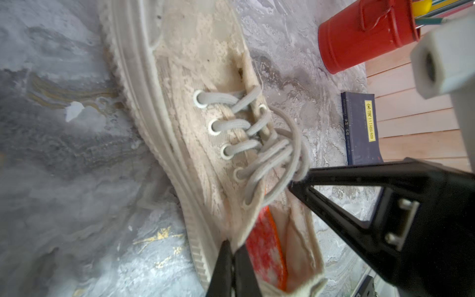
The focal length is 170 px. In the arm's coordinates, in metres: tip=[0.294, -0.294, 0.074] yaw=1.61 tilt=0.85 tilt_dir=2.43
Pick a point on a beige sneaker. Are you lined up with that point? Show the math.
Beige sneaker: at (185, 74)
Going straight down, the gripper lands at: (191, 222)
Error right in the picture ≈ -0.026 m
Error up in the picture ≈ 0.093 m
Picture right, in the arm's axes = (cos(yaw), sin(yaw)) = (cos(1.61), sin(1.61)) = (-0.039, 0.999)
Picture up, in the arm's axes = (-sin(yaw), cos(yaw)) = (-0.999, -0.039)
Move = error right × picture right + error up × picture up = -0.026 × (-0.039, 0.999) + 0.093 × (-0.999, -0.039) = (-0.092, -0.030) m
Target = tip + move = (0.294, -0.294) + (-0.092, -0.030) = (0.202, -0.324) m
Length of the move = √((-0.092)² + (-0.030)²) = 0.097 m
Lined up (within 0.02 m)? 0.097 ≥ 0.02, so no
